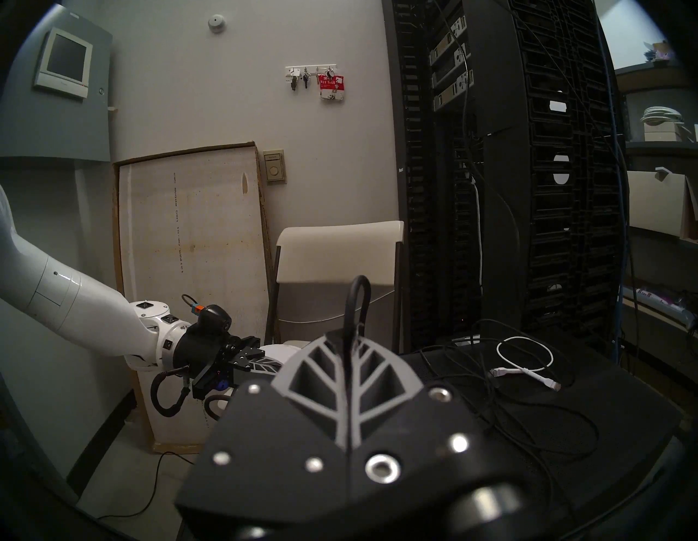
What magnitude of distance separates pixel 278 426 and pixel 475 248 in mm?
1250

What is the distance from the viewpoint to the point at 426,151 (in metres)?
1.023

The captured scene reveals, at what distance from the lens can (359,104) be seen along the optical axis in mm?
1099

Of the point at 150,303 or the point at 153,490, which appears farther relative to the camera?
the point at 153,490

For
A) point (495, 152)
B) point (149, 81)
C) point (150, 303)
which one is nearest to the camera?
point (150, 303)

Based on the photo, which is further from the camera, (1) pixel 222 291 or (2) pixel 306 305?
(2) pixel 306 305

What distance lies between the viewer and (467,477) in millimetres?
48

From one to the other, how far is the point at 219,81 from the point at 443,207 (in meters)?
1.082

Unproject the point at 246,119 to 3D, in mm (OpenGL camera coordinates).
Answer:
(-415, 605, -1059)

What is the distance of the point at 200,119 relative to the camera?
103.2cm

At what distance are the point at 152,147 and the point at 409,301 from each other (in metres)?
1.310

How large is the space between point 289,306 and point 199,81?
3.483ft

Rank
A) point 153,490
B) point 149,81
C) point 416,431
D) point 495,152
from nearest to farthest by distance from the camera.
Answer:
point 416,431 → point 495,152 → point 153,490 → point 149,81

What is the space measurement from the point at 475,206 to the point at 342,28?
972 millimetres

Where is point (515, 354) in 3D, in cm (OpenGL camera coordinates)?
(29.5, -15.9, -42.7)

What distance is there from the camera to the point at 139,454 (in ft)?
2.949

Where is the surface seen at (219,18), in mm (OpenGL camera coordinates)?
(-539, 1047, -921)

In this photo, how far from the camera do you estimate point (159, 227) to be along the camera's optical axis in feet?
3.258

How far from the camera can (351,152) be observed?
114.2 centimetres

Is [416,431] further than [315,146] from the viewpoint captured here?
No

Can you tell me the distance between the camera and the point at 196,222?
3.316 ft

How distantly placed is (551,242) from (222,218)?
3.448 ft

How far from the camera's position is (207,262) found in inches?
40.11
